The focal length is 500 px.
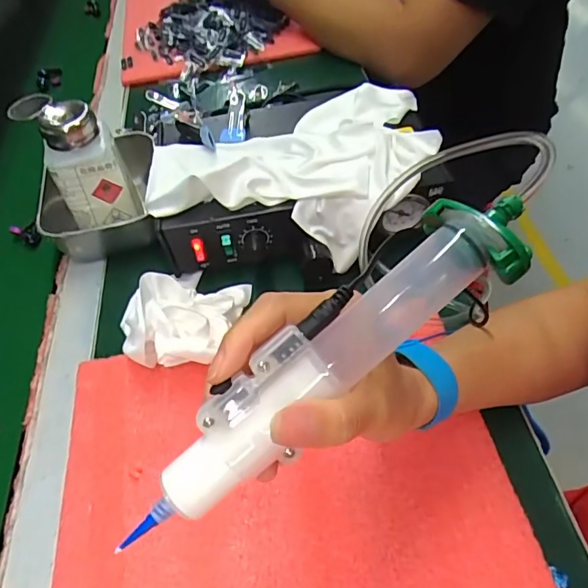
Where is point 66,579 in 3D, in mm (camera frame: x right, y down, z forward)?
(-127, 159, 283)

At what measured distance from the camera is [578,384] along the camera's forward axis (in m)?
0.339

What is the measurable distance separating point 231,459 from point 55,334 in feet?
0.905

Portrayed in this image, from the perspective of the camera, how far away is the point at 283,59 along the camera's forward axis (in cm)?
65.1

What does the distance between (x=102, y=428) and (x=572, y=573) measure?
0.295 m

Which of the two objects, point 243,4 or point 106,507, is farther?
point 243,4

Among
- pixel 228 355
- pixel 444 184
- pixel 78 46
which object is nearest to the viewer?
pixel 228 355

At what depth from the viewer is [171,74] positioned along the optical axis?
2.087 ft

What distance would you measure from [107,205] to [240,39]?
1.164ft

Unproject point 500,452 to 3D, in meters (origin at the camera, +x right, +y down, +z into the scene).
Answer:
(0.128, 0.098, 0.308)

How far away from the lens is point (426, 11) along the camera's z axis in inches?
22.53

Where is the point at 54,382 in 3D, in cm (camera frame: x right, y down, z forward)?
(-17.8, 6.6, 38.1)

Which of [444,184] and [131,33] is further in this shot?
[131,33]

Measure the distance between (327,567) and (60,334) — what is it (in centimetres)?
27.2

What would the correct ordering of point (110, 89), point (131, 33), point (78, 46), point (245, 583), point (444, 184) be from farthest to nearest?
point (78, 46)
point (131, 33)
point (110, 89)
point (444, 184)
point (245, 583)

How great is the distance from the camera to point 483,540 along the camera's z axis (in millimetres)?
275

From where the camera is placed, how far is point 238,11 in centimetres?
66.7

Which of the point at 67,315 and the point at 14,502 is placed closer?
the point at 14,502

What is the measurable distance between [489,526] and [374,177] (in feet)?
0.838

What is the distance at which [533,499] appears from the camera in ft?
0.967

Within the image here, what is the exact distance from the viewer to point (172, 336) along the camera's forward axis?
0.340 meters

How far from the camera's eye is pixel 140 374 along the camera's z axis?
14.34 inches

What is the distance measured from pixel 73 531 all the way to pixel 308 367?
205 mm
